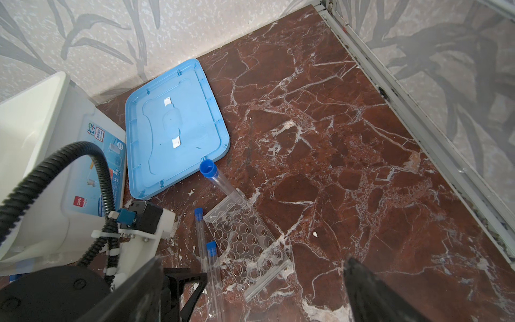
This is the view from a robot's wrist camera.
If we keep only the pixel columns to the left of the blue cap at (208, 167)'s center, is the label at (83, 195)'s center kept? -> yes
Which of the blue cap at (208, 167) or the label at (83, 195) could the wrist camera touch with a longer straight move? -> the label
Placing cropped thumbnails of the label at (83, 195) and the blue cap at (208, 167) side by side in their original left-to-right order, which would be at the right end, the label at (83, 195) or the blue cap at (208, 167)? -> the blue cap
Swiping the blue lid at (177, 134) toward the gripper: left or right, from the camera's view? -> right
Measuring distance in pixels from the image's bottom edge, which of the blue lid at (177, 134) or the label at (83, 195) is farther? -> the blue lid
